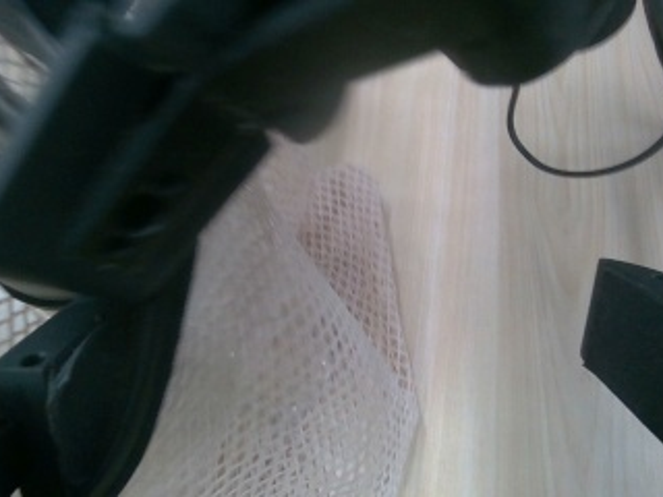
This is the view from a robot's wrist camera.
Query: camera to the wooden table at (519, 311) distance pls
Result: 0.232 m.
